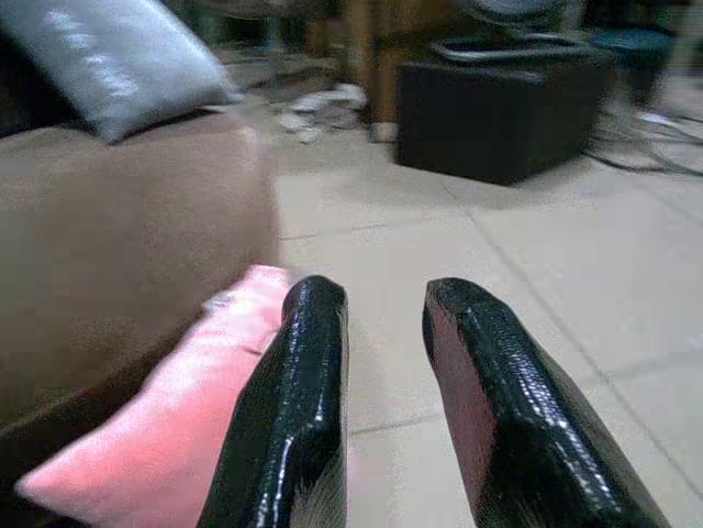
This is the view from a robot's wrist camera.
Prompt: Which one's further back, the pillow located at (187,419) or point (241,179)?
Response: point (241,179)

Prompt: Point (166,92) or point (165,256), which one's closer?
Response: point (165,256)

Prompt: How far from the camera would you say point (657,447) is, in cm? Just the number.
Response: 65.8

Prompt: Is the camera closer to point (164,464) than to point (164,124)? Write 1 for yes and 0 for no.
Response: 1

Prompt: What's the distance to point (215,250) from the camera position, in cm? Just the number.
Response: 48.1

